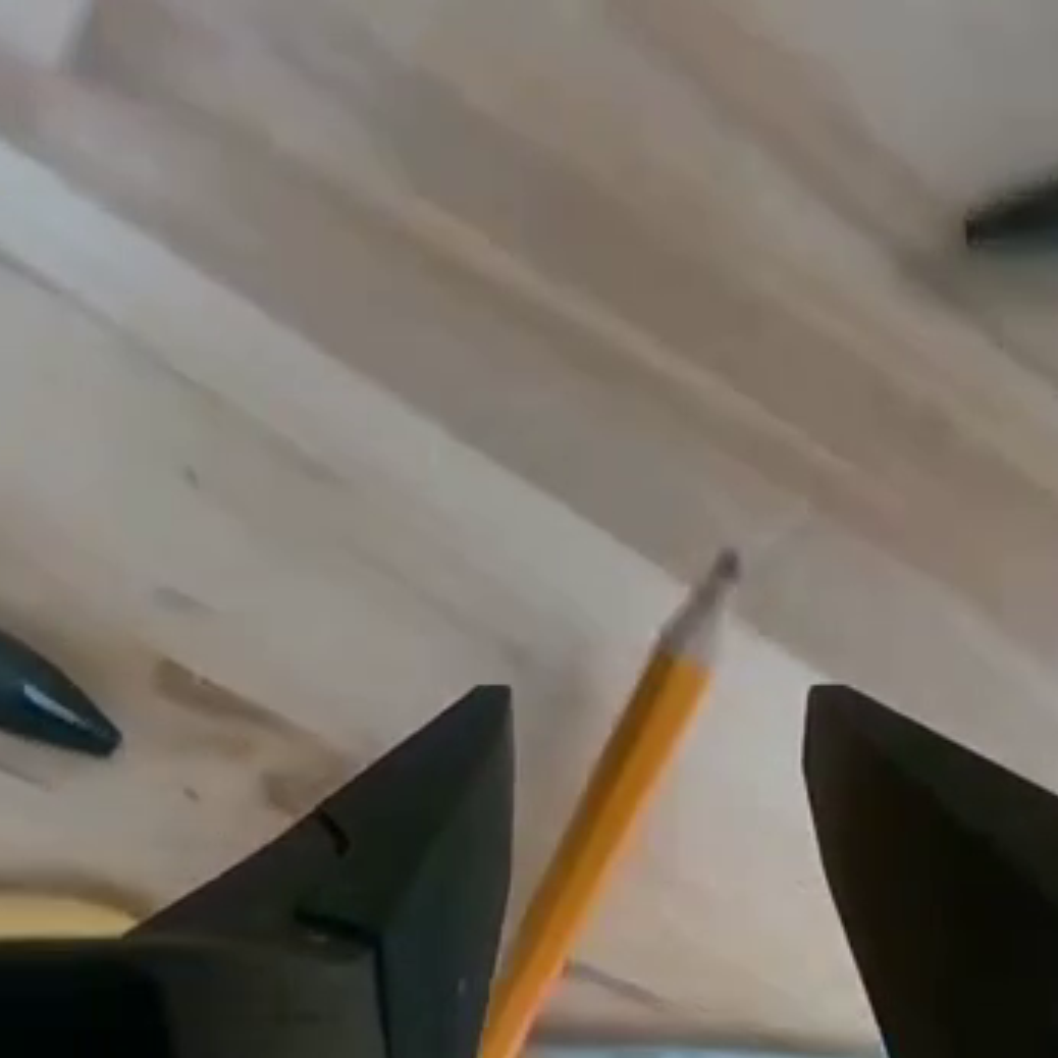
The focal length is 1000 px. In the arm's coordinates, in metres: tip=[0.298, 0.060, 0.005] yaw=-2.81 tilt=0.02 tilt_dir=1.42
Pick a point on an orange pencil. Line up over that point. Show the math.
Orange pencil: at (625, 762)
Spot straight below the gripper: (667, 660)
Gap right in the image: about -0.005 m
Gap up in the image: about -0.012 m
Image right, in the arm's axes = (cos(yaw), sin(yaw)) = (cos(-2.81), sin(-2.81)) = (-0.946, -0.326)
Image up, in the arm's axes = (-sin(yaw), cos(yaw)) = (0.326, -0.946)
Move = gap right * image right + gap up * image up = -0.005 * (-0.946, -0.326) + (-0.012) * (0.326, -0.946) = (0.001, 0.013) m
New position = tip + move = (0.298, 0.060) + (0.001, 0.013) = (0.299, 0.073) m
Length of the move = sqrt(0.001^2 + 0.013^2) = 0.013 m
Lined up to begin with (within 0.02 m)? 0.013 < 0.02, so yes
